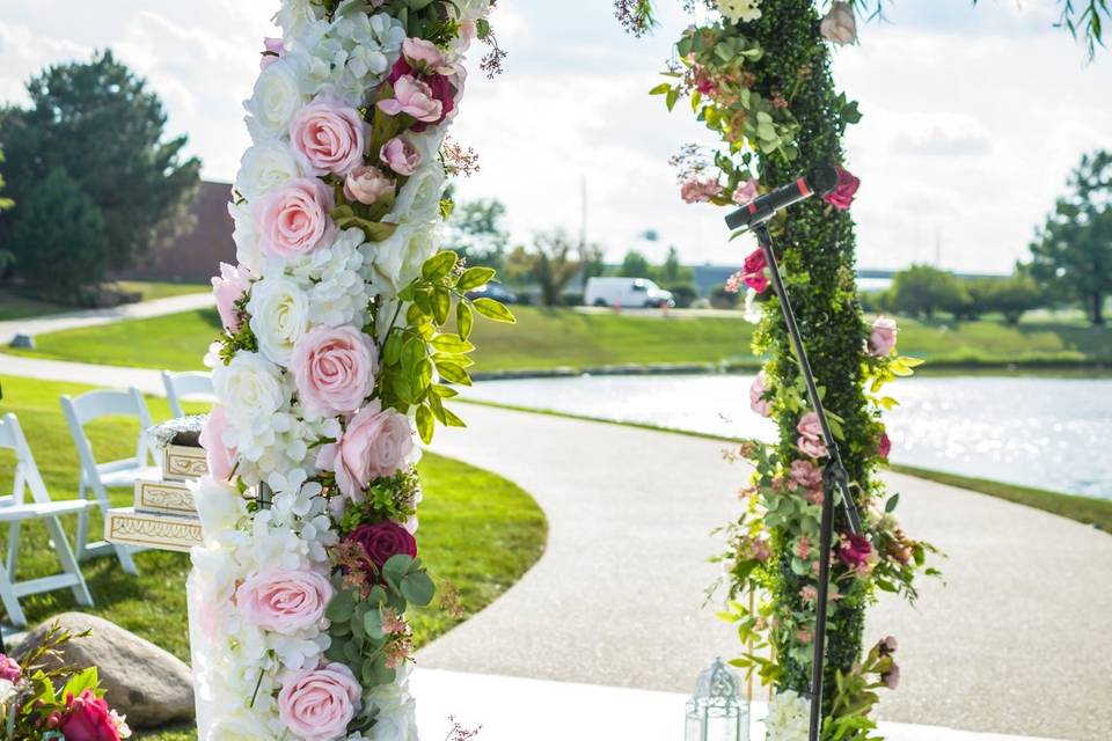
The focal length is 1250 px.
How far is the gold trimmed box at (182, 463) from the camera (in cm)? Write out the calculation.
Edges: (161, 464), (207, 464)
Real span across the view ≈ 18.7 cm
Span in the image = 207 − 161 = 46 px
Depth = focal length × real span ÷ span in the image = 1250 × 18.7 ÷ 46 = 508.2 cm
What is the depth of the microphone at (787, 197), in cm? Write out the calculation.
Edges: (728, 228), (837, 172)
Real span across the view ≈ 31.9 cm
Span in the image = √((837 − 728)² + (228 − 172)²) = 123 px
Depth = focal length × real span ÷ span in the image = 1250 × 31.9 ÷ 123 = 324.2 cm
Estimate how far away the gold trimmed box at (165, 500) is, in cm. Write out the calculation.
Edges: (134, 494), (194, 500)
Real span across the view ≈ 24.3 cm
Span in the image = √((194 − 134)² + (500 − 494)²) = 60 px
Depth = focal length × real span ÷ span in the image = 1250 × 24.3 ÷ 60 = 506.2 cm
